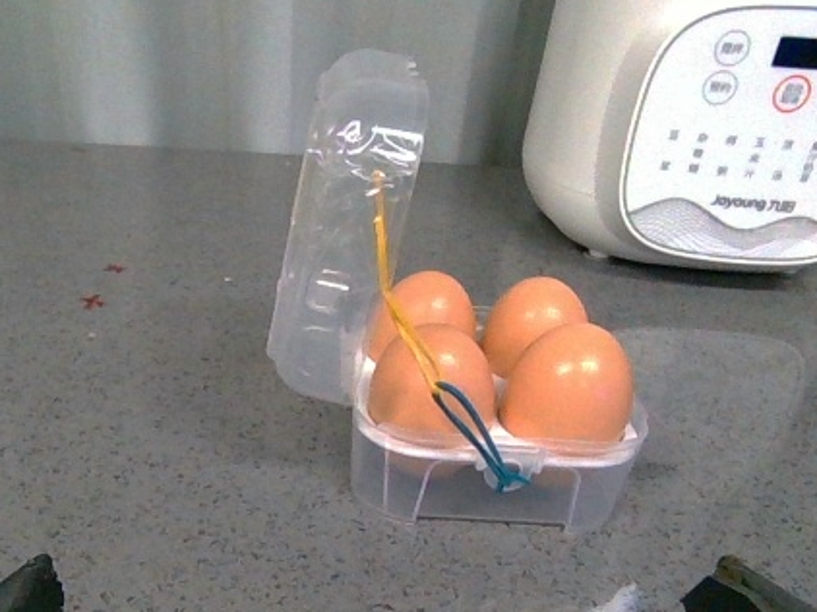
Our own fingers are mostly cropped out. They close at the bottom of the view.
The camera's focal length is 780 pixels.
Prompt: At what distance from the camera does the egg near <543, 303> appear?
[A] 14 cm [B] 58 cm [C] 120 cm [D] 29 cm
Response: [D]

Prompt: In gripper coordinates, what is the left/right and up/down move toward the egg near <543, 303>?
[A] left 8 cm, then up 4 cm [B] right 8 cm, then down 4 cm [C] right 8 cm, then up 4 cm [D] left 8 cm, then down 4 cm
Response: [B]

